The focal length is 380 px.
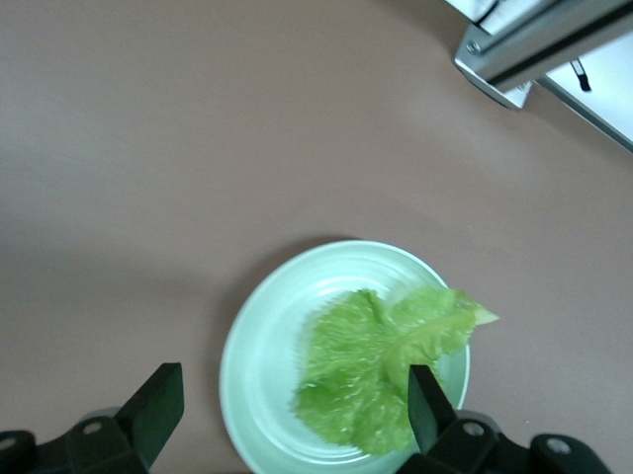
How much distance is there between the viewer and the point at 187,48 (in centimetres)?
27.6

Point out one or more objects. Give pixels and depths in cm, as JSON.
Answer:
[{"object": "lettuce", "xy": [381, 360], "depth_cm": 30.1}, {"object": "mint plate", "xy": [263, 355], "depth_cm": 27.9}]

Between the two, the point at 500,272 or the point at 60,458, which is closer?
the point at 60,458

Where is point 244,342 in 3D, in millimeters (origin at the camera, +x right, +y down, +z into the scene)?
(-52, 70, 267)

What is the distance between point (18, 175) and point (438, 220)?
0.31 metres

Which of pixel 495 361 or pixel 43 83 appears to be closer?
pixel 43 83

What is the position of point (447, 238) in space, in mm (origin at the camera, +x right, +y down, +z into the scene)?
(112, -2, 335)

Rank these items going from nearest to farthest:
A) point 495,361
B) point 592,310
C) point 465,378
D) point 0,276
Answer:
point 0,276 < point 465,378 < point 495,361 < point 592,310

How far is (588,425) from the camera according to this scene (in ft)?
1.24

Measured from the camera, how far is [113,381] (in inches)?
10.23

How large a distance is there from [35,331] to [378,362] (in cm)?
24.0

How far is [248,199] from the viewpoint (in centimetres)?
28.7

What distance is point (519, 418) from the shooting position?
0.35 meters

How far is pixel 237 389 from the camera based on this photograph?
0.865 feet

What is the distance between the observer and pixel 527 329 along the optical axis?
359 mm

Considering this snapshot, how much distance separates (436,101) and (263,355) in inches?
10.13

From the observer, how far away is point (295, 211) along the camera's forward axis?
0.30 m

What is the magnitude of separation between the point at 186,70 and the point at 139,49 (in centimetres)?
3.3
